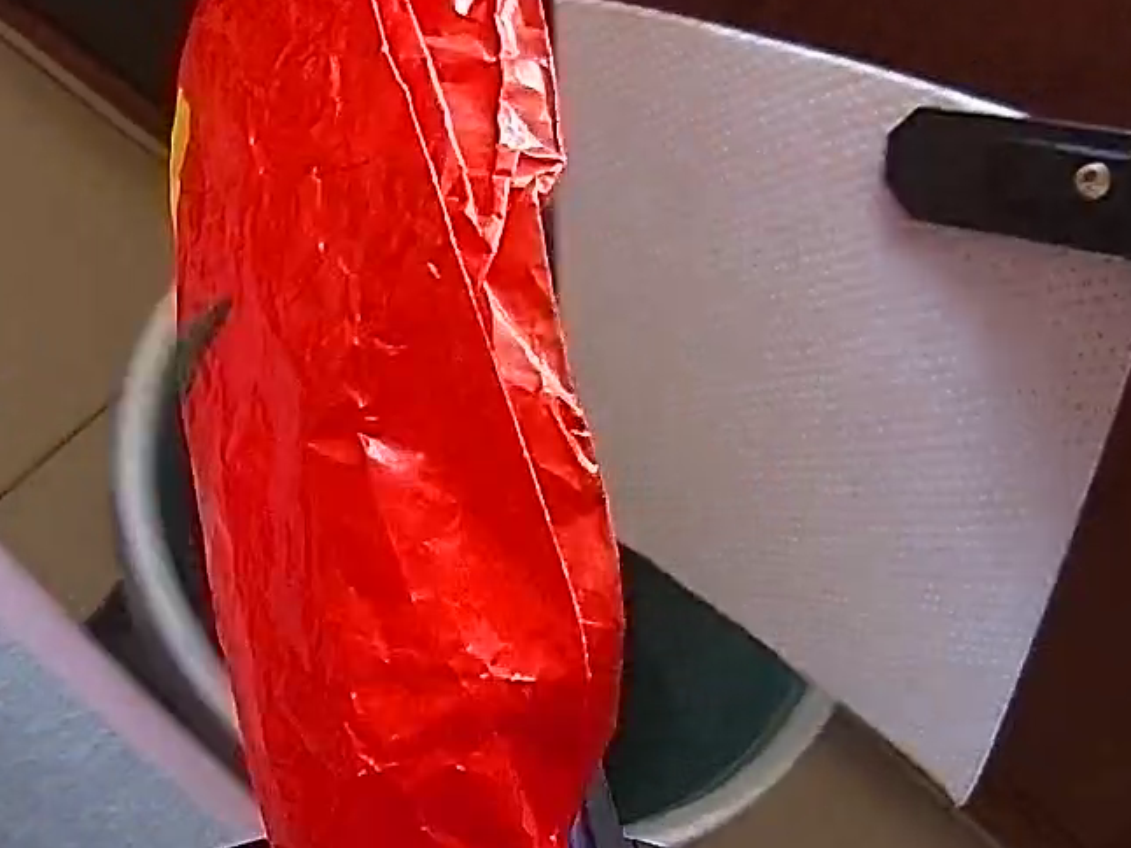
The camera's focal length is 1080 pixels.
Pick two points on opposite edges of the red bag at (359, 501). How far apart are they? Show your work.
True span ≈ 3.7 cm
Opposite edges: (200, 509), (600, 489)
Span in the image = √((600 - 200)² + (509 - 489)²) = 400 px
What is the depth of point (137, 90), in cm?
75.6
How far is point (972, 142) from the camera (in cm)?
14.5
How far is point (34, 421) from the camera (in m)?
0.753
